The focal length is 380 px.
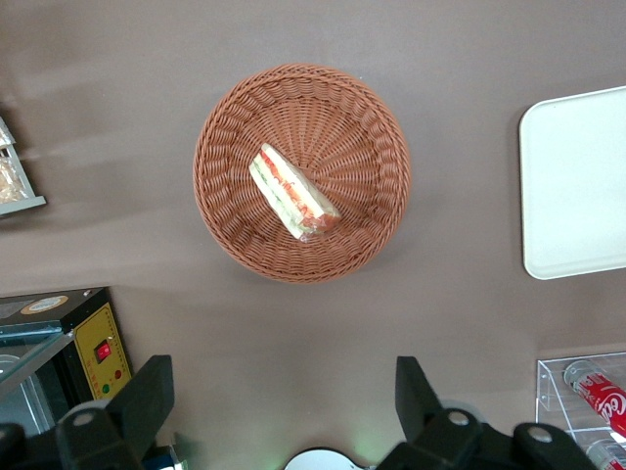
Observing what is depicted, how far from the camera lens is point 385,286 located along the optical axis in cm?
60.8

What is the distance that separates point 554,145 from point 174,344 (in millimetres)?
672

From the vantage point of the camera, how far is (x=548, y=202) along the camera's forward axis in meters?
0.559

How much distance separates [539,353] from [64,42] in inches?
34.11

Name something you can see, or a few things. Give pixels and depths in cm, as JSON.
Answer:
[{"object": "sandwich", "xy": [292, 194], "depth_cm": 47.2}, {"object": "yellow panel", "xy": [99, 349], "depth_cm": 57.5}, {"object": "round reddish-brown basket", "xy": [364, 125], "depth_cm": 52.0}, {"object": "cream tray", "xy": [576, 187], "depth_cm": 55.2}]

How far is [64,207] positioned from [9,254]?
13.2 centimetres

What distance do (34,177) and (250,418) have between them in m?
0.536

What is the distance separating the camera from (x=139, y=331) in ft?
2.121

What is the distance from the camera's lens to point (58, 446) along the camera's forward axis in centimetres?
9.5

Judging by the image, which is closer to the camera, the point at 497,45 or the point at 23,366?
the point at 23,366

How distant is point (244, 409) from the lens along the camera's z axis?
0.685 meters

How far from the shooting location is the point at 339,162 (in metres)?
0.540

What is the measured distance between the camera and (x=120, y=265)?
2.013ft

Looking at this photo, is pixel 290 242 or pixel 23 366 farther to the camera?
pixel 290 242

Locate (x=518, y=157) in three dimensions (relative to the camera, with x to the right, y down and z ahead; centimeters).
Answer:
(29.3, -12.0, 54.4)

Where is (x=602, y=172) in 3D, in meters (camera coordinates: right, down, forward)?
(0.414, -0.097, 0.545)

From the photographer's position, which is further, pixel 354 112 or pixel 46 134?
pixel 46 134

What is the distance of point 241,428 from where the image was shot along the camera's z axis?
0.696m
